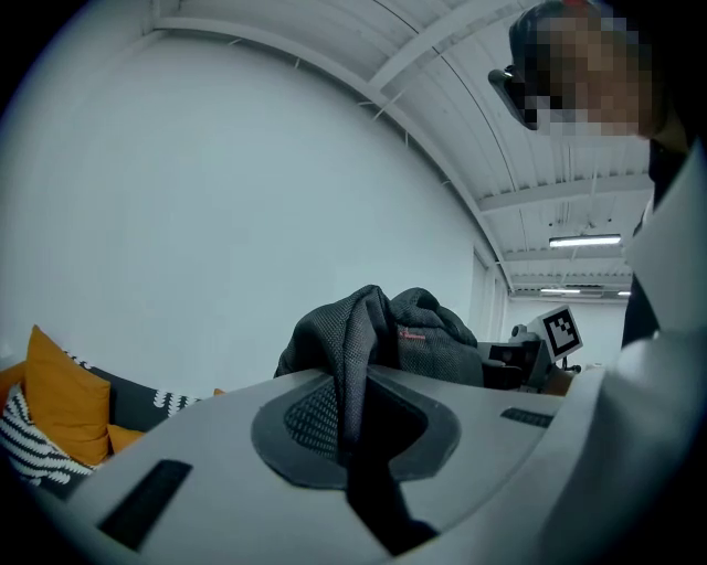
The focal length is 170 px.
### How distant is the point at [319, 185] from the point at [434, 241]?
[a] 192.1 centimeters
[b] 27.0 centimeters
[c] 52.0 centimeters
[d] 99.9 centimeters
[d] 99.9 centimeters

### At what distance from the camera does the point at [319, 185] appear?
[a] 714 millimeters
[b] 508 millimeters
[a] 714 millimeters

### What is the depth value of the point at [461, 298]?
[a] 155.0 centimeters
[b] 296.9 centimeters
[a] 155.0 centimeters

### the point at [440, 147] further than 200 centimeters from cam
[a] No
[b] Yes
[a] No

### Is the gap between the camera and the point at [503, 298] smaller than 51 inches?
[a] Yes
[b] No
[b] No

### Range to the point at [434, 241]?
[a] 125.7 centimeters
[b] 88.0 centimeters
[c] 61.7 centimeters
[a] 125.7 centimeters

